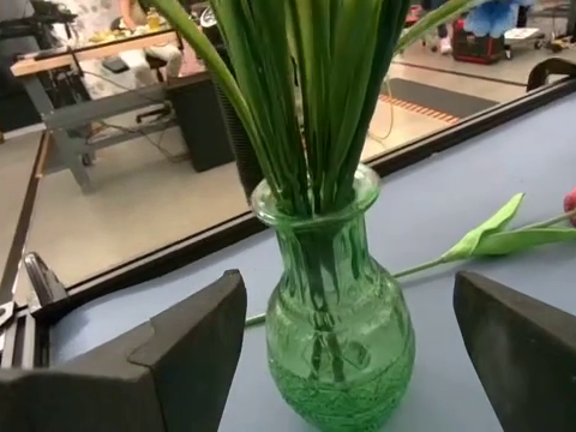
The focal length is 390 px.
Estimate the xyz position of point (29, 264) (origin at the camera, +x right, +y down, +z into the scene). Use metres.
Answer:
(-0.207, 0.039, 0.325)

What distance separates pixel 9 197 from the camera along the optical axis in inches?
113.46

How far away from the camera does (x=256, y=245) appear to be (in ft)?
1.169

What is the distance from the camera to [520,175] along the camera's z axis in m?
0.371

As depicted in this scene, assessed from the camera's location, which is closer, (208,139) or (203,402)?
(203,402)

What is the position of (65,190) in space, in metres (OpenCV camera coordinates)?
(-1.531, -0.179, 2.791)

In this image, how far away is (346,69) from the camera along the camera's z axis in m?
0.107

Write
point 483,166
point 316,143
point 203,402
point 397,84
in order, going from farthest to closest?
point 397,84
point 483,166
point 316,143
point 203,402

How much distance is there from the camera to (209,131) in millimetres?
2512

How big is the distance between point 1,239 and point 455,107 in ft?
10.075

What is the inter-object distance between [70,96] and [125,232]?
110.6 cm

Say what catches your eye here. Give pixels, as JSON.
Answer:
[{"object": "green glass vase", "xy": [339, 336]}]

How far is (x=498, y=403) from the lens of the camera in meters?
0.082

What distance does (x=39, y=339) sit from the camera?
287 mm

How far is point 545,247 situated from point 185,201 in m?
2.183

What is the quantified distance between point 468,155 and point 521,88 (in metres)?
3.066

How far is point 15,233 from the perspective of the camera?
2.395 meters

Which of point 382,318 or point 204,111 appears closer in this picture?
point 382,318
